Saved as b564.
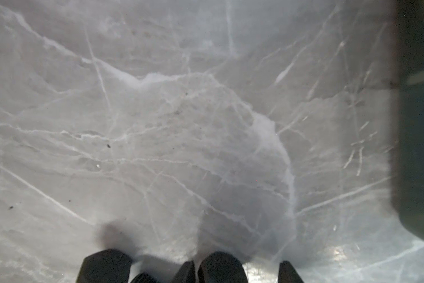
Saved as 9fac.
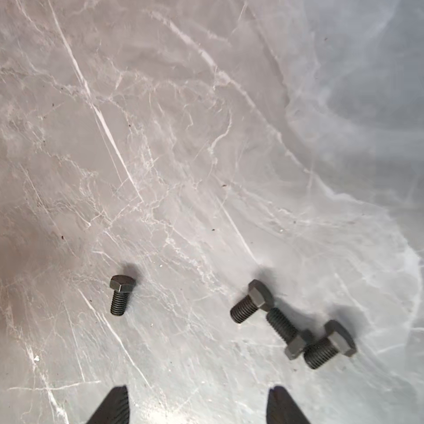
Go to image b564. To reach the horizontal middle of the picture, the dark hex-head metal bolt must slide right.
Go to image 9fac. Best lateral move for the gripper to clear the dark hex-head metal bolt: left.
